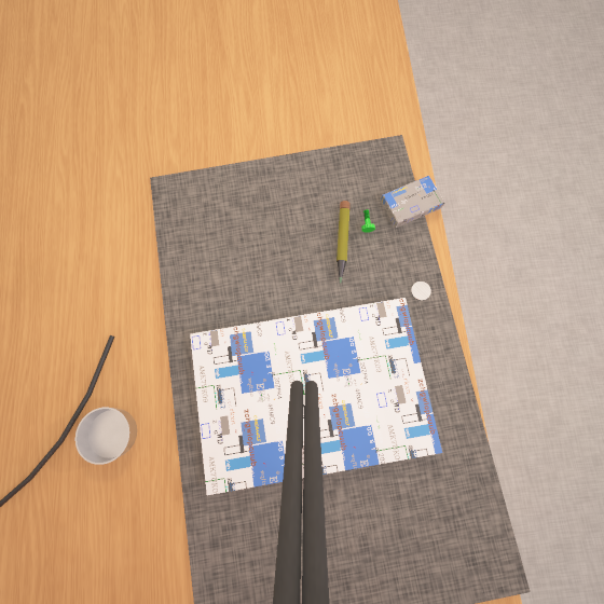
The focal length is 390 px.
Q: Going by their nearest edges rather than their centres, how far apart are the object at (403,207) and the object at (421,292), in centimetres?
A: About 6.5 centimetres.
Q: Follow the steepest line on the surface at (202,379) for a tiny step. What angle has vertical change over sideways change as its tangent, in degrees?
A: About 0°.
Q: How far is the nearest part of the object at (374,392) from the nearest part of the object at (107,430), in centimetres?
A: About 6.5 centimetres.
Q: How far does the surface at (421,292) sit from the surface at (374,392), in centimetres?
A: About 11.8 centimetres.
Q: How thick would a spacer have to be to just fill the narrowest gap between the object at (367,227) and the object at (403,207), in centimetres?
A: About 1.9 centimetres.
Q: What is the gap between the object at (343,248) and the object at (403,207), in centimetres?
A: About 3.5 centimetres.
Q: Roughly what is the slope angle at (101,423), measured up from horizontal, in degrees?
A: About 1°.
